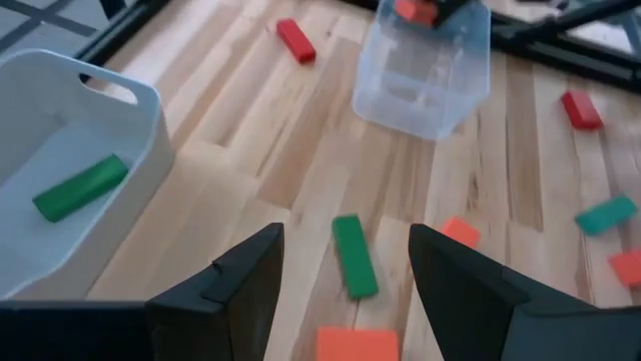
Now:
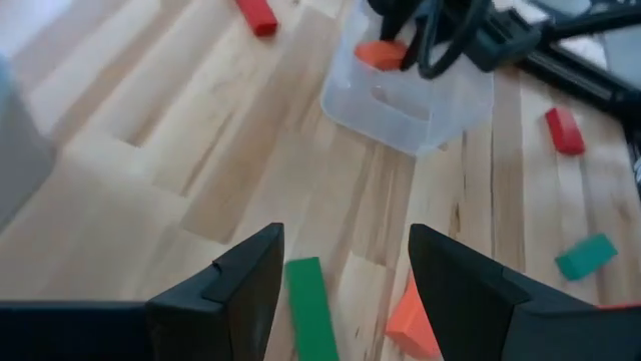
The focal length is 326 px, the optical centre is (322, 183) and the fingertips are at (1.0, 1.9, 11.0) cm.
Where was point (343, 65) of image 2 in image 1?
[367, 75]
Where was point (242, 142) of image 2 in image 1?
[296, 139]
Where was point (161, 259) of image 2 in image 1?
[245, 220]
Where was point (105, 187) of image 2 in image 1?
[206, 175]
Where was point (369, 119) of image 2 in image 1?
[392, 115]
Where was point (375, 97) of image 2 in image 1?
[393, 96]
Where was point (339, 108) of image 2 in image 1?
[367, 109]
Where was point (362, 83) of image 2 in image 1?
[382, 86]
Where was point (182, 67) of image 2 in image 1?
[249, 92]
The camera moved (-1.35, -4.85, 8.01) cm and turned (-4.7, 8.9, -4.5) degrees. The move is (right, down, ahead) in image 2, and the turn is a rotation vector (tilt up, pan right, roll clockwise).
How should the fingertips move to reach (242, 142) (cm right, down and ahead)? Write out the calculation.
In image 1: (296, 139)
Lens distortion: small
Corrected for the turn = (296, 139) rotated by (4.7, -8.9, 4.5) degrees = (248, 106)
Shift in y = 106 - 142 = -36 px
Pixels from centre = 106 - 183 = -77 px
Depth = (focal length * move down - pixels from centre * move ahead) / shift = (326 * (-4.85) - (-77) * 8.01) / (-36) = (-1581.1 - (-616.77)) / (-36) = -964.33 / (-36) = 26.8 cm
Right of the camera = (x - centre x) * depth / focal length = (242 - 322) * 26.8 / 326 = -6.6 cm
Down from the camera = (y - centre y) * depth / focal length = (142 - 183) * 26.8 / 326 = -3.4 cm
Offset = (right, down, depth) - fingertips = (-6.6, -3.4, 26.8) - (1.0, 1.9, 11.0) = (-7.6, -5.3, 15.8) cm
Between the fingers? no
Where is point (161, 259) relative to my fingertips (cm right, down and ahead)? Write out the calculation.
In image 1: (245, 220)
Lens distortion: small
Corrected for the turn = (245, 220) rotated by (4.7, -8.9, 4.5) degrees = (188, 186)
Shift in y = 186 - 259 = -73 px
Pixels from centre = 186 - 183 = 3 px
Depth = (focal length * move down - pixels from centre * move ahead) / shift = (326 * (-4.85) - 3 * 8.01) / (-73) = (-1581.1 - 24.03) / (-73) = -1605.13 / (-73) = 22.0 cm
Right of the camera = (x - centre x) * depth / focal length = (161 - 322) * 22.0 / 326 = -10.9 cm
Down from the camera = (y - centre y) * depth / focal length = (259 - 183) * 22.0 / 326 = 5.1 cm
Offset = (right, down, depth) - fingertips = (-10.9, 5.1, 22.0) - (1.0, 1.9, 11.0) = (-11.9, 3.2, 11.0) cm
Between the fingers? no
